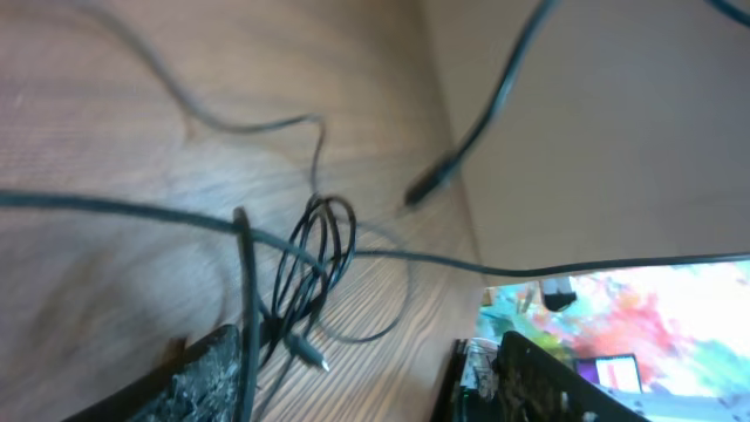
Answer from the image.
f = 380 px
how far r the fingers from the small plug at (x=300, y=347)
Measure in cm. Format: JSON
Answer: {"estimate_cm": 20.1}
